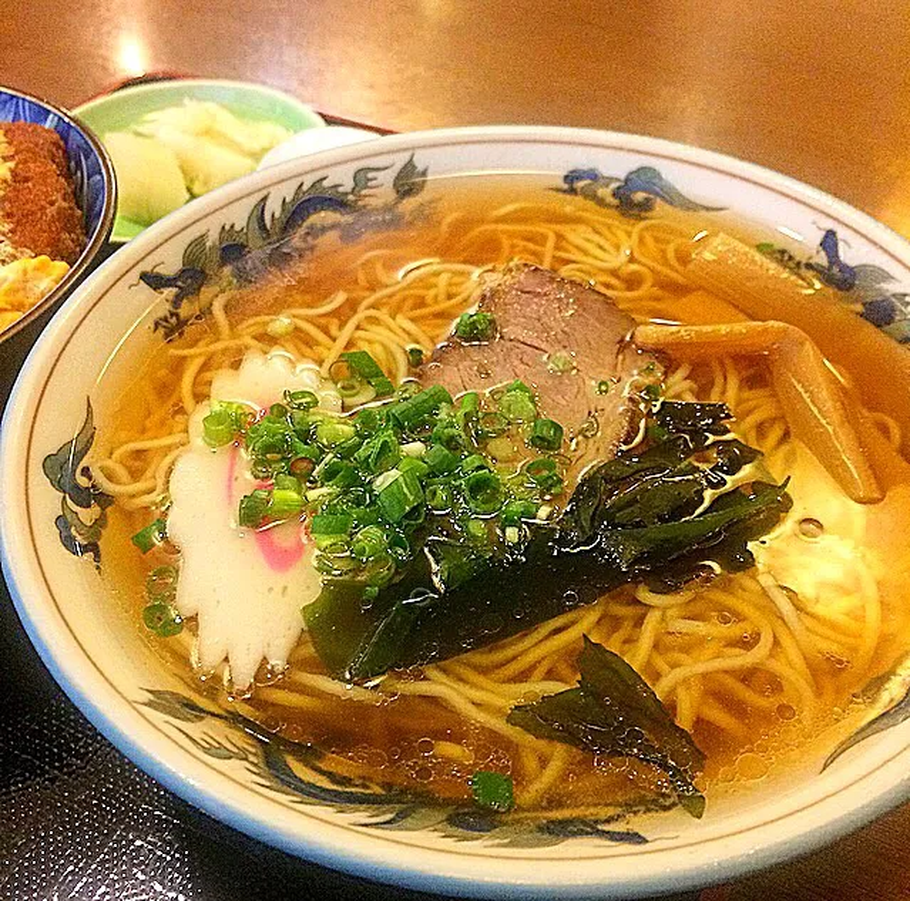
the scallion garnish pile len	79 mm.
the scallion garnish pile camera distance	298 mm.
